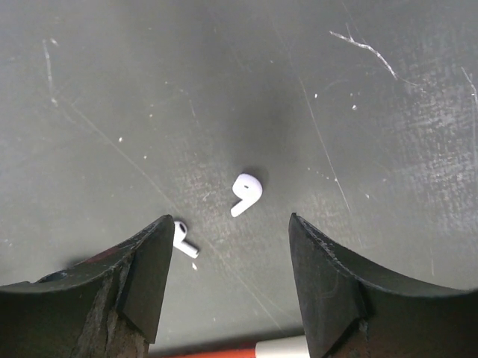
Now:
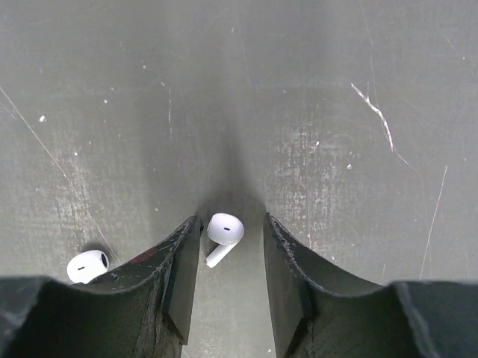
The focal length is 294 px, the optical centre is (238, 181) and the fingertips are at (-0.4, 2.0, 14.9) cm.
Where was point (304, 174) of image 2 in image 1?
[313, 128]
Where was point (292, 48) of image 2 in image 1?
[266, 23]
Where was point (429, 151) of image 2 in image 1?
[438, 64]
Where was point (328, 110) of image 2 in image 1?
[316, 64]
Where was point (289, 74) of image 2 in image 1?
[271, 45]
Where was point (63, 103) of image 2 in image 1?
[128, 124]
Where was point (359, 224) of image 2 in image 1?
[385, 159]
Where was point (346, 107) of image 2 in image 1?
[333, 54]
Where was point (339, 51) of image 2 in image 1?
[308, 7]
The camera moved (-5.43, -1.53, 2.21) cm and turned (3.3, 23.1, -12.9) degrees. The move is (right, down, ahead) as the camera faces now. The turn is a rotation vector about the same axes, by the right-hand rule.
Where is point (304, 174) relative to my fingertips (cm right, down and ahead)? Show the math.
Same point in image 1: (313, 128)
Lens distortion: small
Corrected for the turn = (313, 128) rotated by (-3.3, -23.1, 12.9) degrees = (201, 151)
Disparity in x = 201 - 304 = -103 px
Pixels from centre = 201 - 238 = -37 px
Depth = (focal length × move right - pixels from centre × move ahead) / disparity = (294 × (-5.43) - (-37) × 2.21) / (-103) = (-1596.42 - (-81.77)) / (-103) = -1514.65 / (-103) = 14.7 cm
Right of the camera = (x - centre x) × depth / focal length = (304 - 238) × 14.7 / 294 = 3.3 cm
Down from the camera = (y - centre y) × depth / focal length = (174 - 181) × 14.7 / 294 = -0.3 cm
From the fingertips = (right, down, depth) - fingertips = (3.3, -0.3, 14.7) - (-0.4, 2.0, 14.9) = (3.7, -2.3, -0.2) cm
Would the fingertips close on that exact spot? no
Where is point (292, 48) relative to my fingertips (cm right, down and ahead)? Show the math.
Same point in image 1: (266, 23)
Lens distortion: small
Corrected for the turn = (266, 23) rotated by (-3.3, -23.1, 12.9) degrees = (180, 38)
Disparity in x = 180 - 292 = -112 px
Pixels from centre = 180 - 238 = -58 px
Depth = (focal length × move right - pixels from centre × move ahead) / disparity = (294 × (-5.43) - (-58) × 2.21) / (-112) = (-1596.42 - (-128.18)) / (-112) = -1468.24 / (-112) = 13.1 cm
Right of the camera = (x - centre x) × depth / focal length = (292 - 238) × 13.1 / 294 = 2.4 cm
Down from the camera = (y - centre y) × depth / focal length = (48 - 181) × 13.1 / 294 = -5.9 cm
From the fingertips = (right, down, depth) - fingertips = (2.4, -5.9, 13.1) - (-0.4, 2.0, 14.9) = (2.8, -7.9, -1.8) cm
Would the fingertips close on that exact spot? no
